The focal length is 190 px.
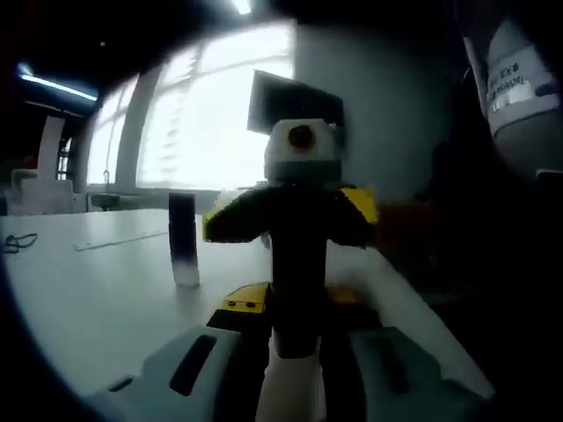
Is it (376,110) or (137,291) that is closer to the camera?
(137,291)

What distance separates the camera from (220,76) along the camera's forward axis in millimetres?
1412

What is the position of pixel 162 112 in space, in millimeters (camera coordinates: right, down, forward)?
(-1439, -1052, 1595)

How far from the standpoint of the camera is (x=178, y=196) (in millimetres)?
198

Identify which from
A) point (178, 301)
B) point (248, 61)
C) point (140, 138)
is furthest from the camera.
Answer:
point (140, 138)

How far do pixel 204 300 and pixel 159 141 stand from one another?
2.073 meters

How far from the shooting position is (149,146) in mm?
1642

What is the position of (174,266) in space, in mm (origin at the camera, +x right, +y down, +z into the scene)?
(-149, 81, 203)

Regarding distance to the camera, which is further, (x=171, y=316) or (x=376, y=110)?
(x=376, y=110)

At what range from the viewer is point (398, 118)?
1.075 meters

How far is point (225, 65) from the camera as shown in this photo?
54.78 inches

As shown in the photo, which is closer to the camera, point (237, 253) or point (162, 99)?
point (237, 253)

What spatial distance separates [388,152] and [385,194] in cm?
29.2

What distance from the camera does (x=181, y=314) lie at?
15.2 centimetres

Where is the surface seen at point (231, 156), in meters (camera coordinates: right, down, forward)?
(-0.444, -0.386, 1.399)

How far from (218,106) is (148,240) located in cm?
144.8

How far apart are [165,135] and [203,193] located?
881 mm

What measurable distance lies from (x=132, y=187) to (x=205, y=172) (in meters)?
1.293

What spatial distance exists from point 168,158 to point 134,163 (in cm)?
76.0

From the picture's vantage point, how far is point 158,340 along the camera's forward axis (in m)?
0.102

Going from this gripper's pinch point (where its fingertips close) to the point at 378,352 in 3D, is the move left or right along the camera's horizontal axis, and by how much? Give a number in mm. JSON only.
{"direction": "right", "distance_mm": 35}

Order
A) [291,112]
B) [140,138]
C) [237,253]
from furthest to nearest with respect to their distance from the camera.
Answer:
[140,138] → [291,112] → [237,253]

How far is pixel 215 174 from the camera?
1.441 metres

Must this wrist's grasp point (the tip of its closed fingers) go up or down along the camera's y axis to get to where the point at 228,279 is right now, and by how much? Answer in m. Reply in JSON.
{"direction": "down", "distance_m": 0.062}

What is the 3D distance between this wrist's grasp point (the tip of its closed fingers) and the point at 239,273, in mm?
184

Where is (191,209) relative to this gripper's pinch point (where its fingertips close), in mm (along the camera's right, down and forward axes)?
(-118, -44, 87)

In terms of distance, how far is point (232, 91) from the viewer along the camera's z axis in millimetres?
1383
